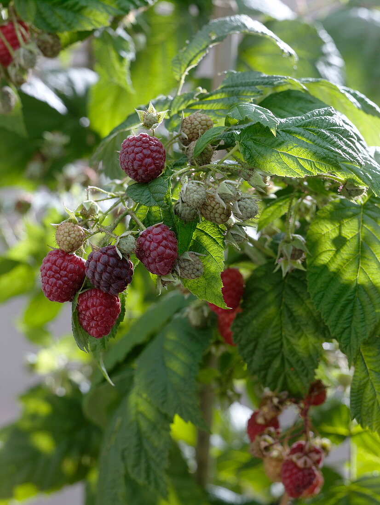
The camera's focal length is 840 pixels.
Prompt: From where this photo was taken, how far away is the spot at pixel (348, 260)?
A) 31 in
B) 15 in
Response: B

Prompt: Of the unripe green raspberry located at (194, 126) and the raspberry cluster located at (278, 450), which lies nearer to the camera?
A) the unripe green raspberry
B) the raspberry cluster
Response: A

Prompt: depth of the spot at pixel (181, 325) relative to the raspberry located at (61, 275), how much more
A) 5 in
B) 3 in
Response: A

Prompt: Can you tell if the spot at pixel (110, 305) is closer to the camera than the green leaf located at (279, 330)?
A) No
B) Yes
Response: B

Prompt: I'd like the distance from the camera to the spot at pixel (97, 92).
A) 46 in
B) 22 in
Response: B

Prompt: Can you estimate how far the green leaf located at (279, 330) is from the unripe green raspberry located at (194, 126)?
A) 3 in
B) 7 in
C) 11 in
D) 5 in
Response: D

